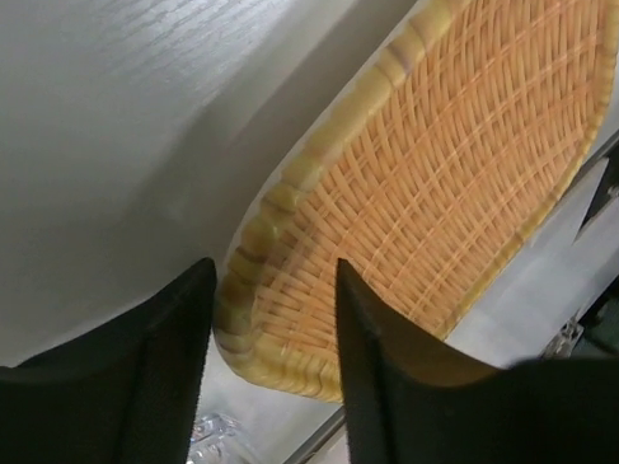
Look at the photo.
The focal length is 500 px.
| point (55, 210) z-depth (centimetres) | 10.7 |
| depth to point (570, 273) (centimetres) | 58.0 |
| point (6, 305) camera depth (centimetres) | 11.3 |
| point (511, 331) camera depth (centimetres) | 52.4 |
